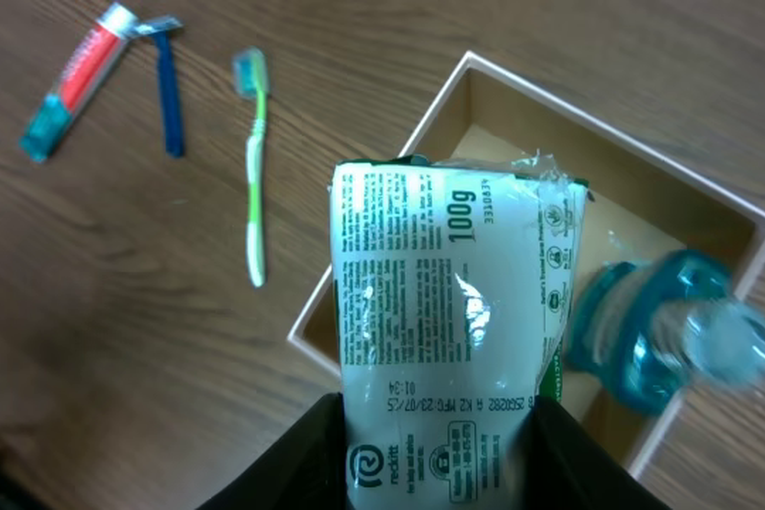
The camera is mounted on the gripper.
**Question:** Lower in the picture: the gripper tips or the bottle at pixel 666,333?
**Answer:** The gripper tips.

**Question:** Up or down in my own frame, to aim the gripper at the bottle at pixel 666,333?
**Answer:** down

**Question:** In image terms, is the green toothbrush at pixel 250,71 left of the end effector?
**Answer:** Yes.

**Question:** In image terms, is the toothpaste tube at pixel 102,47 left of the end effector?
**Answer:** Yes.

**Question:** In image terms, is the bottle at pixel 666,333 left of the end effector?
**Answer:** No.

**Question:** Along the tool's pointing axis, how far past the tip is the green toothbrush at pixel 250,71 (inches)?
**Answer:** 12.6

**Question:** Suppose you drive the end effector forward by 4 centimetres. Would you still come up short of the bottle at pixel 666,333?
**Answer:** Yes.

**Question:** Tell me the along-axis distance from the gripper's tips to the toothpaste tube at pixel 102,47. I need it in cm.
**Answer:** 33.2

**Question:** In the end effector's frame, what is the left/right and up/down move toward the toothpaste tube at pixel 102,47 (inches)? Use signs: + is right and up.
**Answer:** [-10.7, 2.7]

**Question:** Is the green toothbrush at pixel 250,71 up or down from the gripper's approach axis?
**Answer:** up

